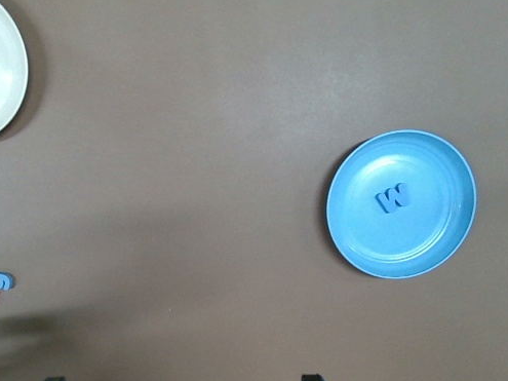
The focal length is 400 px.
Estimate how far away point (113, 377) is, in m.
0.59
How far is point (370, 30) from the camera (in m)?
0.50
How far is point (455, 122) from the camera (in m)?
0.52
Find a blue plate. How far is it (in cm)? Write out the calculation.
Pixel: (401, 194)
Opposite edges: (327, 204), (475, 204)
Apparent size = 475 − 327 = 148 px
True size ≈ 19.4 cm
Distance = focal length × true size ÷ apparent size = 400 × 19.4 ÷ 148 = 52.4 cm
